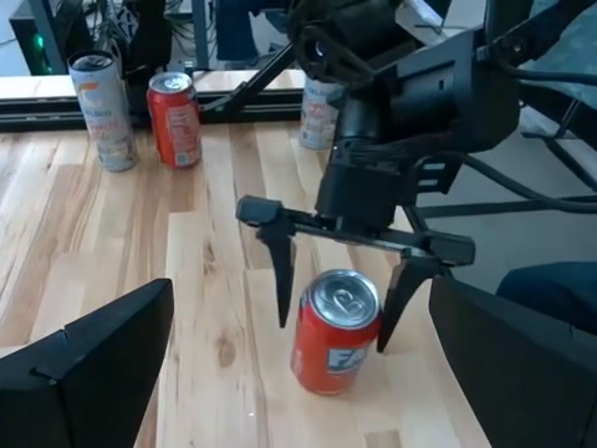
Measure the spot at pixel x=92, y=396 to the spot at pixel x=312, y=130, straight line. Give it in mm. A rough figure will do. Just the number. 581
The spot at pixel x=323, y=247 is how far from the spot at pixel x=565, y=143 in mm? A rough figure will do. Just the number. 2340
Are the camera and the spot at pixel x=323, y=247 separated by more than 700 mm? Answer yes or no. no
